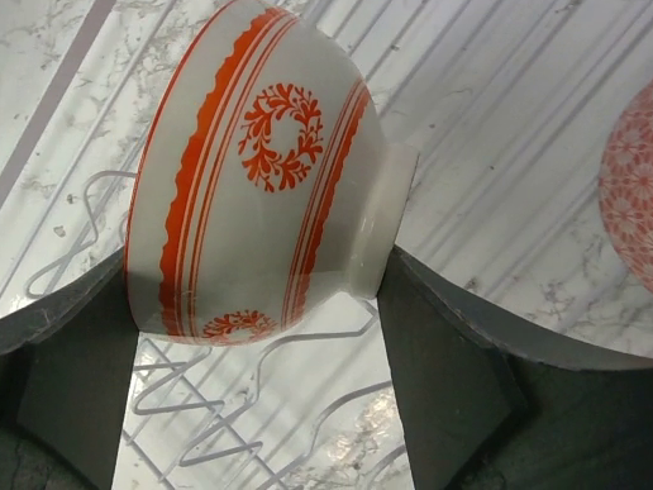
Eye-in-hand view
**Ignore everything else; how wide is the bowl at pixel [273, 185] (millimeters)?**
about 67 millimeters

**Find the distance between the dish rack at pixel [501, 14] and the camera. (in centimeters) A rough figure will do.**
about 24 centimeters

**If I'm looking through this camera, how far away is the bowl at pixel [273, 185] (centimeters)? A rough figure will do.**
about 12 centimeters

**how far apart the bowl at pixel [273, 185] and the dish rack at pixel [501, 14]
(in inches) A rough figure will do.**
about 7 inches

